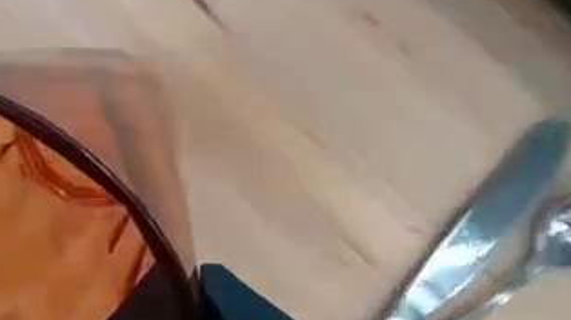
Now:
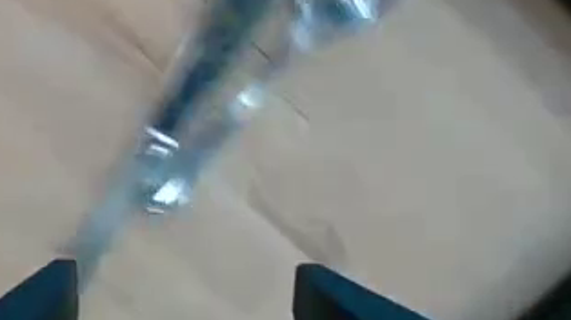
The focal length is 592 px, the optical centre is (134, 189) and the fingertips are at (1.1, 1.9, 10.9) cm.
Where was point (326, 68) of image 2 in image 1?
[558, 296]
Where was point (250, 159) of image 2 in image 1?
out of view
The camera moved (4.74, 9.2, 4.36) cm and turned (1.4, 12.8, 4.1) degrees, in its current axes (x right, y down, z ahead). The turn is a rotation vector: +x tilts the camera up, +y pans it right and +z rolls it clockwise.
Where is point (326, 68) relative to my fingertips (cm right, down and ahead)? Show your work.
In image 1: (558, 296)
Lens distortion: small
With the camera's turn undone = (558, 296) rotated by (-1.4, -12.8, -4.1) degrees = (390, 275)
Shift in y = 275 − 68 = 207 px
Pixels from centre = 275 − 189 = 86 px
Depth = (focal length × move down − pixels from centre × move ahead) / shift = (592 × 9.2 − 86 × 4.36) / 207 = (5446.4 − 374.96) / 207 = 5071.44 / 207 = 24.5 cm
Right of the camera = (x − centre x) × depth / focal length = (326 − 134) × 24.5 / 592 = 7.9 cm
Down from the camera = (y − centre y) × depth / focal length = (68 − 189) × 24.5 / 592 = -5.0 cm
From the fingertips = (right, down, depth) − fingertips = (7.9, -5.0, 24.5) − (1.1, 1.9, 10.9) = (6.8, -6.9, 13.6) cm
Is that point where the fingertips would close? no
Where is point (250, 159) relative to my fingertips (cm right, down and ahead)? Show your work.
In image 1: out of view, so can't triangulate
Depth ≈ 25.3 cm
Right of the camera = (x − centre x) × depth / focal length = (250 − 134) × 25.3 / 592 = 5.0 cm
Down from the camera = (y − centre y) × depth / focal length = (159 − 189) × 25.3 / 592 = -1.3 cm
From the fingertips = (right, down, depth) − fingertips = (5.0, -1.3, 25.3) − (1.1, 1.9, 10.9) = (3.9, -3.2, 14.4) cm
Is that point where the fingertips would close? no
